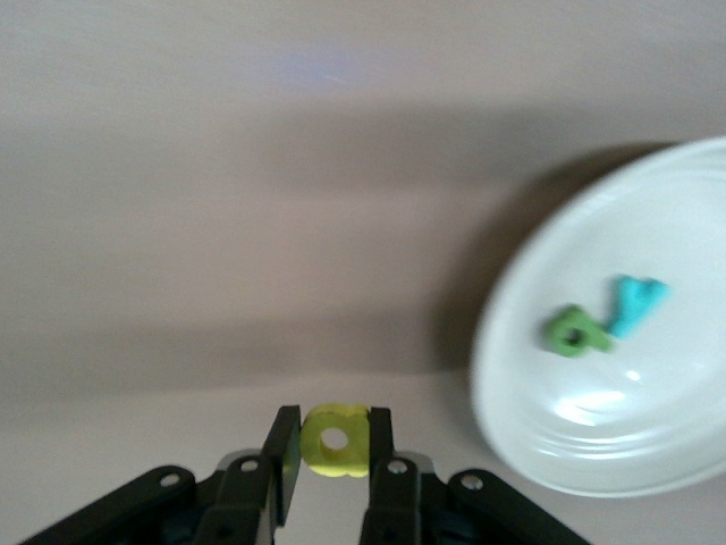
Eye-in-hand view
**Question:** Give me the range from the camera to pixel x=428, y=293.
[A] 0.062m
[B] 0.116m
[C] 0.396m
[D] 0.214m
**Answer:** D

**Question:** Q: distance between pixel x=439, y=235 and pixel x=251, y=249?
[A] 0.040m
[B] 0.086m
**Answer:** B

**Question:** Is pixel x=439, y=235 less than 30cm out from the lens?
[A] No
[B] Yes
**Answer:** B

